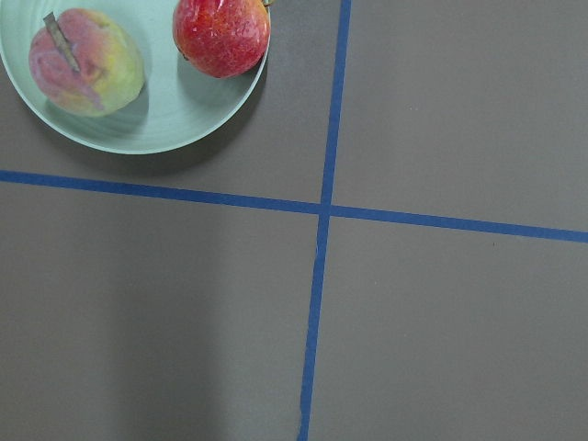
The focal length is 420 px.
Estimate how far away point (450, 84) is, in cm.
41.5
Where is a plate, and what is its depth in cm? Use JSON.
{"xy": [182, 105], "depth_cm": 38.5}
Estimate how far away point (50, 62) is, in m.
0.312
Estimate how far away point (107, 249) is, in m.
0.382
